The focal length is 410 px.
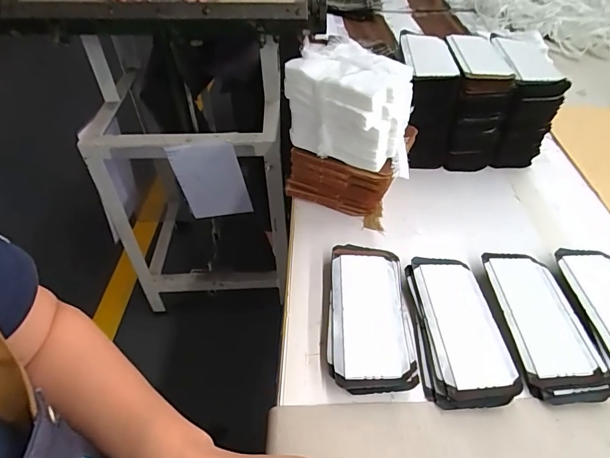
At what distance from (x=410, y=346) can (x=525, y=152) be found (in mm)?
398

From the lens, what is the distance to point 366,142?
0.459 meters

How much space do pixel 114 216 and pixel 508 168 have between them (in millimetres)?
876

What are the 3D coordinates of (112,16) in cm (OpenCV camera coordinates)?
(-35.8, -39.8, 79.2)

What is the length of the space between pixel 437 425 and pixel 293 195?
0.343 meters

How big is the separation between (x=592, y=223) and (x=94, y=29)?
36.79 inches

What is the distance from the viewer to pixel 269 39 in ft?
2.748

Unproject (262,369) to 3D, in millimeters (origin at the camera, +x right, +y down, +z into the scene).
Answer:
(-132, 445, 1299)

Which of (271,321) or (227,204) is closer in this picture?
(227,204)

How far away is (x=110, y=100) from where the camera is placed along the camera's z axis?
0.965m

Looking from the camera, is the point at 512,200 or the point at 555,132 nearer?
the point at 512,200

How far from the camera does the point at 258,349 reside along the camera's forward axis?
4.234 feet

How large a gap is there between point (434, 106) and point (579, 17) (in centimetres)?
75.6

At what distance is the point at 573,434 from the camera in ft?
1.138

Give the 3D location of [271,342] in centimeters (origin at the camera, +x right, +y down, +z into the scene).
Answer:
(-10.1, 35.4, 128.0)

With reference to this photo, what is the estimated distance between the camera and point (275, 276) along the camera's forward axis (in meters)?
1.213

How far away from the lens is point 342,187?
0.531m

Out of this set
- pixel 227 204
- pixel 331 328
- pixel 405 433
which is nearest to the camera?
pixel 405 433

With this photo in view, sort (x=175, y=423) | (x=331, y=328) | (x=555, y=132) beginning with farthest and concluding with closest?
1. (x=555, y=132)
2. (x=331, y=328)
3. (x=175, y=423)

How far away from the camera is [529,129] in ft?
1.913

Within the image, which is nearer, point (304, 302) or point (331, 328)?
point (331, 328)

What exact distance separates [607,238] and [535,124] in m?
0.190

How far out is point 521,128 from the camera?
583 mm
